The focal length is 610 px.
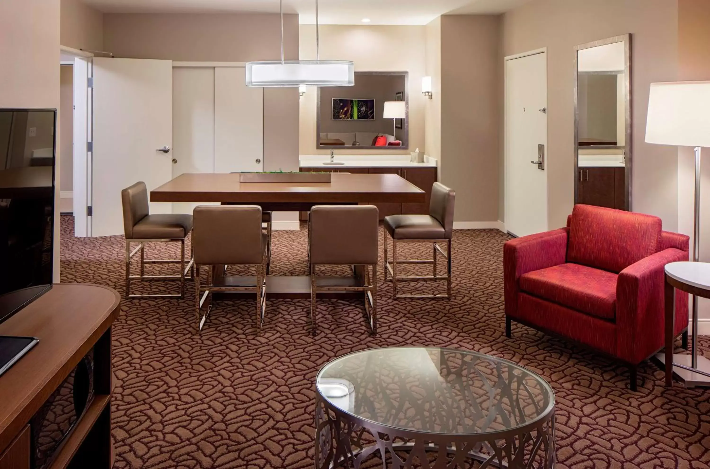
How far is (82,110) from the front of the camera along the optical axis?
269 inches

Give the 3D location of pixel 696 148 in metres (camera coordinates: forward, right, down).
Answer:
(3.11, 1.74, -0.44)

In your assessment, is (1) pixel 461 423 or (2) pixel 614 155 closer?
(1) pixel 461 423

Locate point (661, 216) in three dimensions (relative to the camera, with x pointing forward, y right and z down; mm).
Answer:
(3885, 1945, -114)

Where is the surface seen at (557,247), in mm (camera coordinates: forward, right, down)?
(3707, 1228, 80)

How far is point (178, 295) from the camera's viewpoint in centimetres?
450

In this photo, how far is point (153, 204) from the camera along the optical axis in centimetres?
722

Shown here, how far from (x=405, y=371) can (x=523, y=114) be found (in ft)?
15.9

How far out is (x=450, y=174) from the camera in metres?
7.43

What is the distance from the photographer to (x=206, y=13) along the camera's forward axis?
7.03m

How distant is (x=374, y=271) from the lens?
12.2 ft

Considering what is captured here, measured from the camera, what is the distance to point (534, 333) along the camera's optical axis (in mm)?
3764

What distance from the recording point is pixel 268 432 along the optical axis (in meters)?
2.52

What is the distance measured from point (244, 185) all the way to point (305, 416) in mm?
2120

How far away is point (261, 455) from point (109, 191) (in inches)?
210

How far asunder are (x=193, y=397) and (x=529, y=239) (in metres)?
2.04

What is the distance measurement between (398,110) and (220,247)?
16.2 feet

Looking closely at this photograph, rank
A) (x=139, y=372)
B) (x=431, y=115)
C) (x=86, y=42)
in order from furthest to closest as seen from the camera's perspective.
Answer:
1. (x=431, y=115)
2. (x=86, y=42)
3. (x=139, y=372)

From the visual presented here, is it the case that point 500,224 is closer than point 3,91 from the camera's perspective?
No

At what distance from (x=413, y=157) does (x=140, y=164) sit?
11.1ft

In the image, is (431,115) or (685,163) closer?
(685,163)

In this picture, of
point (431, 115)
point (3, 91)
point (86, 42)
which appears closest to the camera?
point (3, 91)

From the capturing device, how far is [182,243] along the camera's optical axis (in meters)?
4.51
